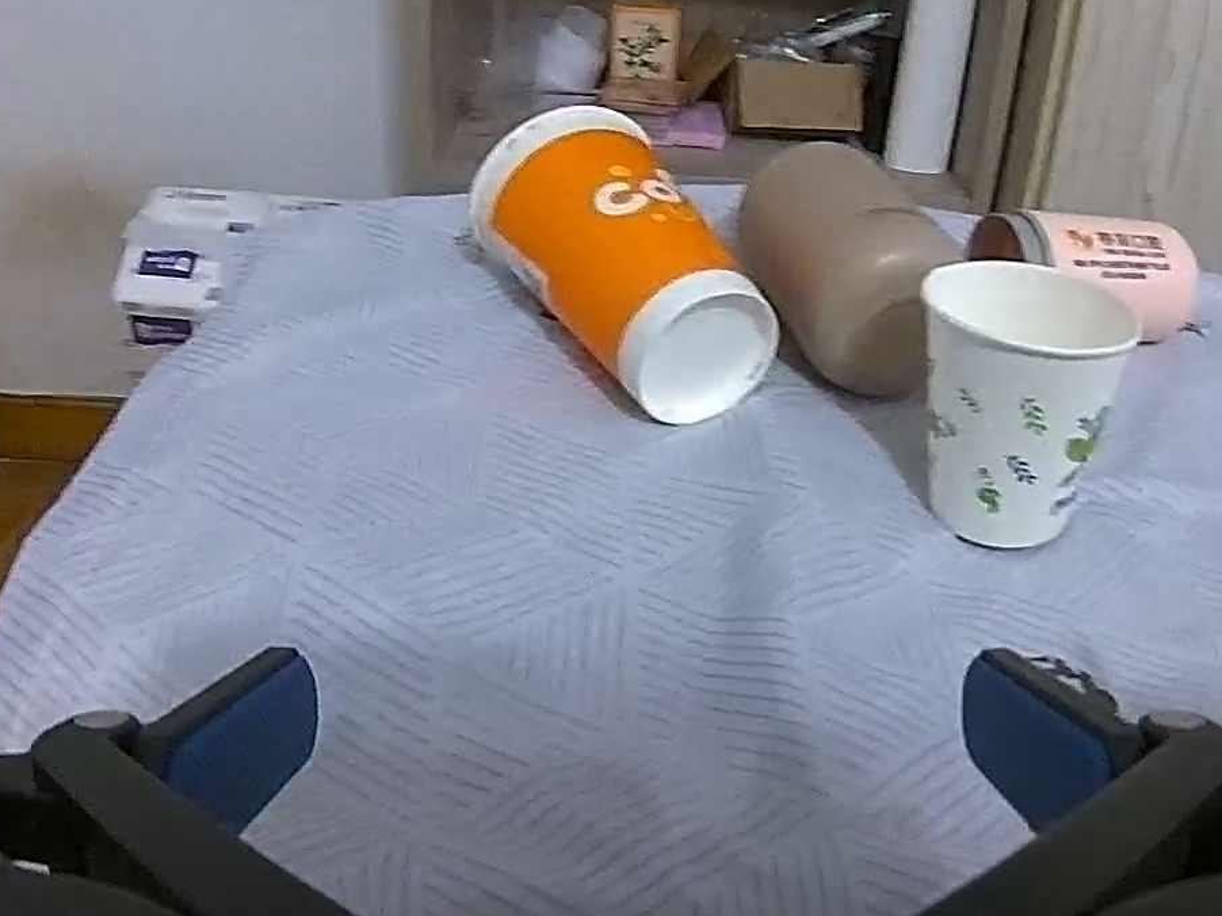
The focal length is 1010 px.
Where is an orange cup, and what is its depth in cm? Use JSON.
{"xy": [618, 255], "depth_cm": 36.6}
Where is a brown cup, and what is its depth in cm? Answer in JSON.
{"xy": [841, 262], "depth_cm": 36.6}
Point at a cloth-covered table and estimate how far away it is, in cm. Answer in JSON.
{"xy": [550, 600], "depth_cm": 29.7}
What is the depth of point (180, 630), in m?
0.271
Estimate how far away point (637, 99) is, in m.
0.883
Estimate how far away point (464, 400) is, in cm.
38.2
